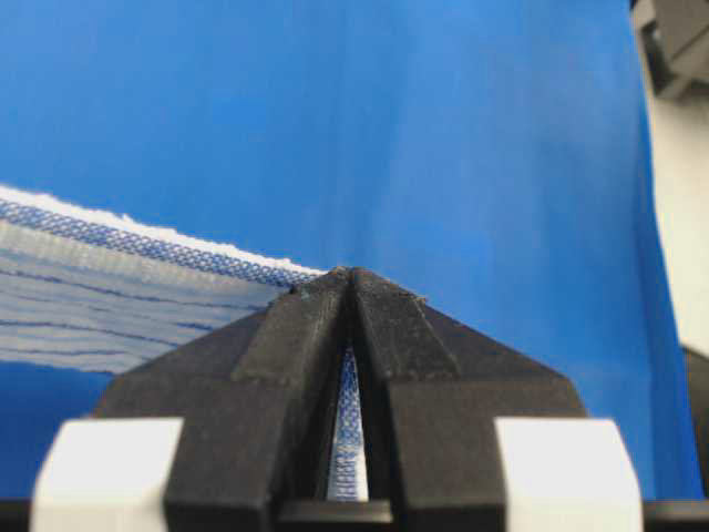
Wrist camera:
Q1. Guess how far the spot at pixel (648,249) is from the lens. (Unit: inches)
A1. 16.2

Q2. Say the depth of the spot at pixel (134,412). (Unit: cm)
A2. 8.9

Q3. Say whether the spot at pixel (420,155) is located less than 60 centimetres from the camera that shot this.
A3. yep

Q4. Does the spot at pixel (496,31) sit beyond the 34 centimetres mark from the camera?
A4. yep

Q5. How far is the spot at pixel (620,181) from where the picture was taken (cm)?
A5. 42.6

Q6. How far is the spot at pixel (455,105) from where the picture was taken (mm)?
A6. 401

